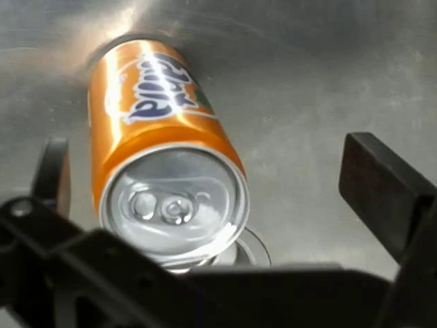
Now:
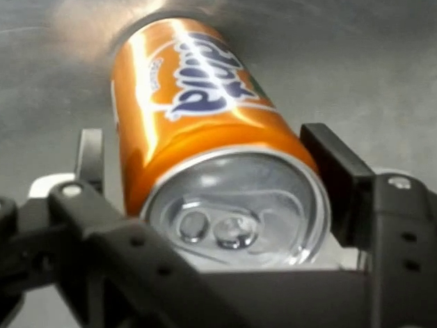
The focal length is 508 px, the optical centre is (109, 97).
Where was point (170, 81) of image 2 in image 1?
[130, 93]
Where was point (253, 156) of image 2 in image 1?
[188, 151]
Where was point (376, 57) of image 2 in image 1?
[311, 71]
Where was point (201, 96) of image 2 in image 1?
[152, 105]
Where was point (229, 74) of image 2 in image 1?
[177, 87]
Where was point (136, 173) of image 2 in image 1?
[100, 165]
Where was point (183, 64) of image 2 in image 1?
[141, 79]
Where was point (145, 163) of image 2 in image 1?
[106, 158]
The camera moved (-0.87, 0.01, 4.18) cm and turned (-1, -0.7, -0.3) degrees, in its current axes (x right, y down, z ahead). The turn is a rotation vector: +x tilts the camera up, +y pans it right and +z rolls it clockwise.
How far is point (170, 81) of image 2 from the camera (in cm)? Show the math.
Same point in image 1: (130, 93)
Lens distortion: small
With the camera's turn undone = (130, 93) rotated by (1, 0.7, 0.3) degrees = (136, 84)
Parallax in x = 136 - 170 = -34 px
Pixels from centre = 136 - 109 = 27 px
Depth = (focal length * move right - pixels from centre * move ahead) / parallax = (508 * (-0.87) - 27 * 4.18) / (-34) = (-441.96 - 112.86) / (-34) = -554.82 / (-34) = 16.3 cm
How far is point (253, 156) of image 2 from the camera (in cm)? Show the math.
Same point in image 1: (188, 151)
Lens distortion: small
With the camera's turn undone = (188, 151) rotated by (1, 0.7, 0.3) degrees = (194, 143)
Parallax in x = 194 - 253 = -59 px
Pixels from centre = 194 - 109 = 85 px
Depth = (focal length * move right - pixels from centre * move ahead) / parallax = (508 * (-0.87) - 85 * 4.18) / (-59) = (-441.96 - 355.3) / (-59) = -797.26 / (-59) = 13.5 cm
